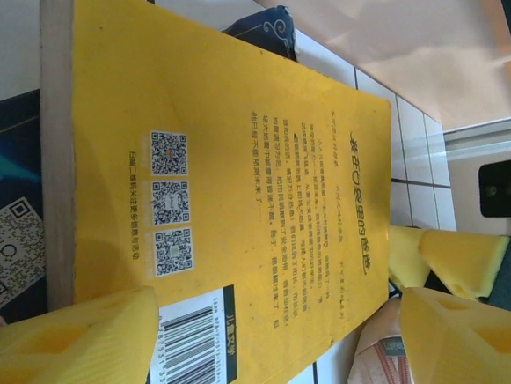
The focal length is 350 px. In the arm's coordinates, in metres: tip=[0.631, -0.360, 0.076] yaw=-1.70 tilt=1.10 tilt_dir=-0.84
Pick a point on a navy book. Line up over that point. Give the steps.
Navy book: at (10, 182)
Spot straight below the gripper: (199, 296)
Offset right in the image ≈ -0.052 m
Offset up in the image ≈ 0.030 m
Image right, in the arm's axes = (cos(yaw), sin(yaw)) = (cos(-1.70), sin(-1.70)) = (-0.129, -0.992)
Image up, in the arm's axes = (-sin(yaw), cos(yaw)) = (0.992, -0.129)
Move = offset right × image right + offset up × image up = -0.052 × (-0.129, -0.992) + 0.030 × (0.992, -0.129) = (0.036, 0.048) m
Goal = tip + move = (0.631, -0.360) + (0.036, 0.048) = (0.667, -0.312) m
Length of the move = √(0.036² + 0.048²) = 0.060 m
Lined up to begin with (within 0.02 m)? 0.060 ≥ 0.02, so no
